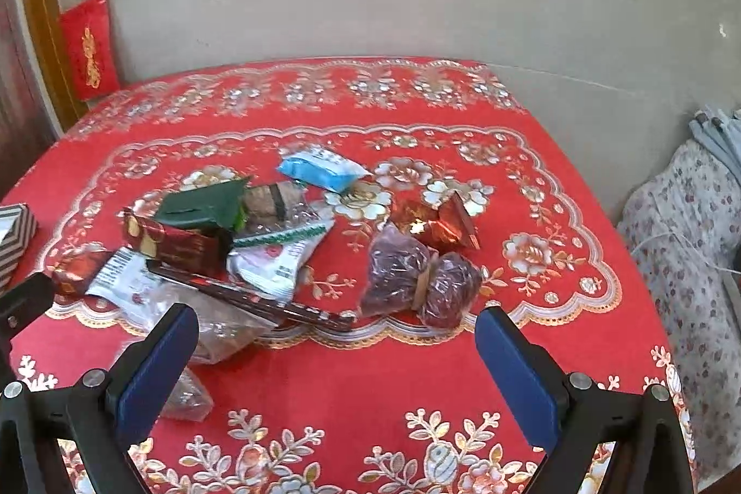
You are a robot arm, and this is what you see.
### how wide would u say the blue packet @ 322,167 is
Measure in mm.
37 millimeters

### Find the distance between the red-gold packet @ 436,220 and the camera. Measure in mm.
235 millimeters

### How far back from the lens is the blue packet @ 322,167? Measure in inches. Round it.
12 inches

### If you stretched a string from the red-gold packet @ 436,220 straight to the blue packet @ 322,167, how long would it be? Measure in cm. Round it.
11 centimeters

